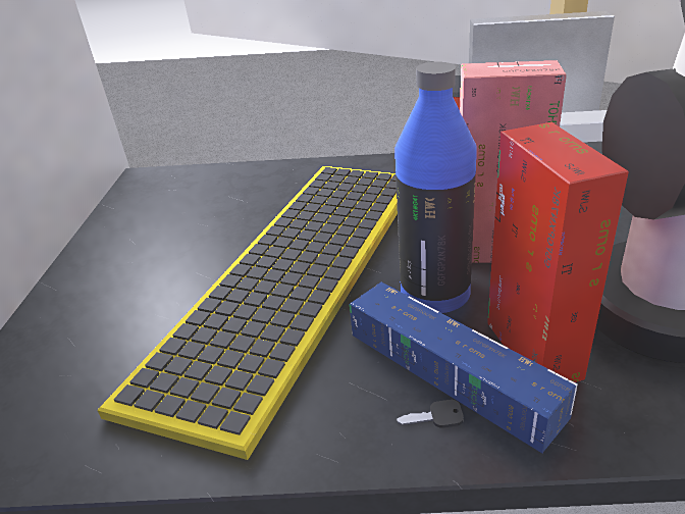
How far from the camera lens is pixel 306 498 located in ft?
1.291

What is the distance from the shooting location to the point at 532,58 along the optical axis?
2.482 meters

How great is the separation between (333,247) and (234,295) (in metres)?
0.116

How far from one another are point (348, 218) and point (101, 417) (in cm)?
31.9

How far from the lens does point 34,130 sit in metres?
0.644

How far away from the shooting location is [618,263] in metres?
0.511

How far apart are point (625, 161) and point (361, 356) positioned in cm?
26.3

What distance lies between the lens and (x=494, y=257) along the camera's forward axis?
0.467 metres

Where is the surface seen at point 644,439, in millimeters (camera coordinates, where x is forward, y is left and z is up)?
(399, -215, -129)

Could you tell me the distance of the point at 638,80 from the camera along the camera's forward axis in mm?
397

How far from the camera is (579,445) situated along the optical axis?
0.400 m

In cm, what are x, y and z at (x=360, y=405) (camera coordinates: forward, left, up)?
(45.1, -1.4, -11.6)

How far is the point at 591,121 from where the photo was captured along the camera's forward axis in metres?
2.251

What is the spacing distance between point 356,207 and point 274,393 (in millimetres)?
283

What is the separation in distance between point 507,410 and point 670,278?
174 millimetres

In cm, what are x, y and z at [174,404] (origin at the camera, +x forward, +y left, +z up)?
(44.9, 12.7, -11.2)

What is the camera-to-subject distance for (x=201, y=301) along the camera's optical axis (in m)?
0.557
